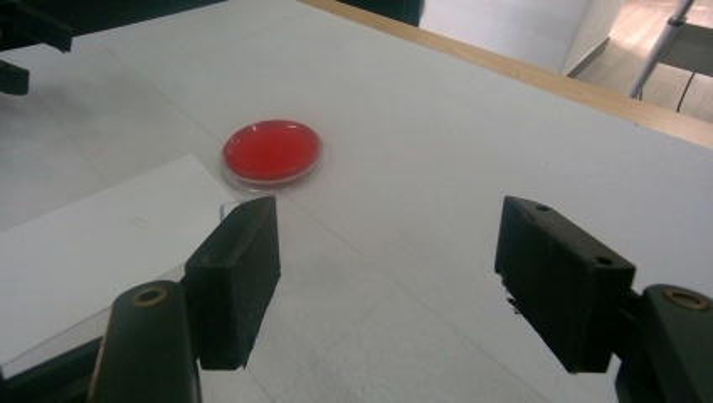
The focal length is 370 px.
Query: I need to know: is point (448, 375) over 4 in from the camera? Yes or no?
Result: Yes.
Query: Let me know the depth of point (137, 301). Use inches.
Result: It's about 2.6 in away.
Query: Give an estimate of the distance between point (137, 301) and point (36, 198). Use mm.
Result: About 282 mm apart.
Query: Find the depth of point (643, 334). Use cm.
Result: Maybe 6.3 cm.
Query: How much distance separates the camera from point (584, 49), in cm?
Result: 164.2 cm, roughly.
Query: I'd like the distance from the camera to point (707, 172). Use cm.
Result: 29.1 cm or so.
